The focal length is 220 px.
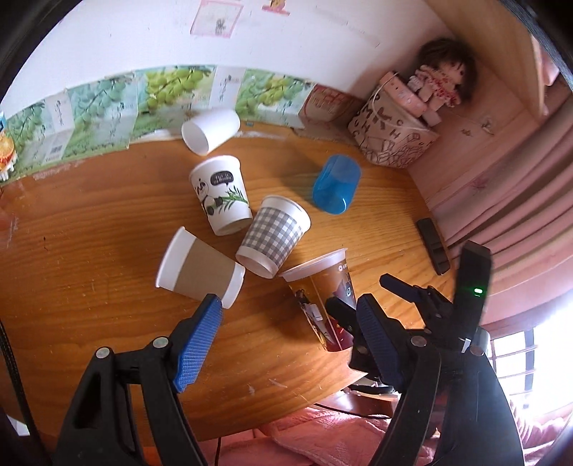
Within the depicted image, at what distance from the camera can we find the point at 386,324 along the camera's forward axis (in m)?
0.081

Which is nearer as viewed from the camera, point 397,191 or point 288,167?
point 288,167

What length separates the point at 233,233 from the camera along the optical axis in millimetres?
296

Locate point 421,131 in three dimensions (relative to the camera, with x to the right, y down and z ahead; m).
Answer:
(0.322, -0.260, 0.410)

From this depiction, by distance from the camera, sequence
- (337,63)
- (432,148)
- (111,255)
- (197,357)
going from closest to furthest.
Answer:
1. (197,357)
2. (111,255)
3. (337,63)
4. (432,148)

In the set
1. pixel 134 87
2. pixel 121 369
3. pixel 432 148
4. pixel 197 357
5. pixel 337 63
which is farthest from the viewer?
pixel 432 148

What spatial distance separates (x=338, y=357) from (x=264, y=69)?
0.517 metres

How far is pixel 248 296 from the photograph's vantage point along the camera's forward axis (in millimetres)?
267

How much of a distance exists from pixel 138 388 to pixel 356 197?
1.584 feet

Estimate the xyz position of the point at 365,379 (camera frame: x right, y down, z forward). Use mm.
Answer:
(317, 571, 727)

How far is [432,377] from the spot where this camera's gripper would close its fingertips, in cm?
9.5

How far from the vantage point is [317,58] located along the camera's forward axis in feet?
1.104

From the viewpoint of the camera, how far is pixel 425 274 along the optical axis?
0.423 m

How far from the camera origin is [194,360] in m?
0.076

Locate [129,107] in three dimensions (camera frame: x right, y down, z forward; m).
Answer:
(-0.310, -0.261, 0.290)

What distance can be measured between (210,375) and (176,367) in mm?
190

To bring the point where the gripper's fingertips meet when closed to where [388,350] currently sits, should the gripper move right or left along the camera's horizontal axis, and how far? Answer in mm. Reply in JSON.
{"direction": "right", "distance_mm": 38}

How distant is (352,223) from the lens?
39.2 cm

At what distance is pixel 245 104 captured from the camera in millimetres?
409

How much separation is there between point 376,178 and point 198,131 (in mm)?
409

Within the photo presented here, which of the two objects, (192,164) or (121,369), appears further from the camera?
(192,164)

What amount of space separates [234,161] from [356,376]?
0.348 metres

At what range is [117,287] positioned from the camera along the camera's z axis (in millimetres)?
206

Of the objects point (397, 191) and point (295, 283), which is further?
point (397, 191)

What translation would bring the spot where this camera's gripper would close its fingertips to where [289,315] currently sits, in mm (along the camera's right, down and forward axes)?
(3, 65, 146)

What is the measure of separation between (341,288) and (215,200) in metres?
0.174

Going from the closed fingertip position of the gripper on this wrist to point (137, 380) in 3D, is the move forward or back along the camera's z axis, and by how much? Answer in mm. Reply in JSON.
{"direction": "back", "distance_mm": 73}
